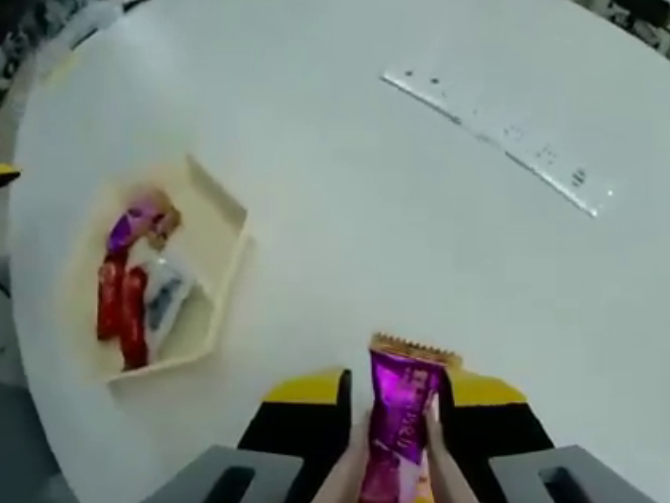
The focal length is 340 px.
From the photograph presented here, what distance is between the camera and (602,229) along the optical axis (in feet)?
0.800

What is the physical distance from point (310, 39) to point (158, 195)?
12.62 inches

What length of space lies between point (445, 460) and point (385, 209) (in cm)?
23.2

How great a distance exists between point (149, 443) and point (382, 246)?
0.866 feet

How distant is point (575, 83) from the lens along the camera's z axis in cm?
33.8

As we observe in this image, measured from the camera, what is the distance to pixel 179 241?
29.0 centimetres

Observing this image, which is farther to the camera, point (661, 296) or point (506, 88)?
point (506, 88)

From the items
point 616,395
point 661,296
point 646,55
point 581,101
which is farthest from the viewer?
point 646,55

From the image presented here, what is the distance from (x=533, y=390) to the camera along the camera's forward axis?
201 mm

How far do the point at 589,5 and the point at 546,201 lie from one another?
2.847 meters

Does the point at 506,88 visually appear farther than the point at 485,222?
Yes

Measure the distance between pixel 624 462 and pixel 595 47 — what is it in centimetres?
63.3

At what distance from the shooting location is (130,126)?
0.403 metres

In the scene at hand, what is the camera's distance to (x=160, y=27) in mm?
579

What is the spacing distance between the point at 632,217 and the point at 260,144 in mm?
398

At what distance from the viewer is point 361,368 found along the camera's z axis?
0.755 ft

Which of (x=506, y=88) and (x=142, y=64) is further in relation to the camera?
(x=142, y=64)

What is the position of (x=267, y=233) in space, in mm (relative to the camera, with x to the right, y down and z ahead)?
(-59, -14, 290)

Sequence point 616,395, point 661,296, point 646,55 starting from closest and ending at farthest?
point 616,395
point 661,296
point 646,55

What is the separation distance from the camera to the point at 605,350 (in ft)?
0.651

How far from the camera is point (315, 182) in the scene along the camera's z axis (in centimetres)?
30.7

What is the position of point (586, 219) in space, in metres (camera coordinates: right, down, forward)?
(0.232, -0.026, 0.251)

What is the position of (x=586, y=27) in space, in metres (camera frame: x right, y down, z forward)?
(0.475, -0.442, 0.417)
